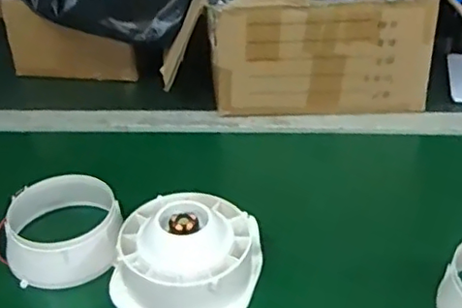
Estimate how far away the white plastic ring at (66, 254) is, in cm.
64.0
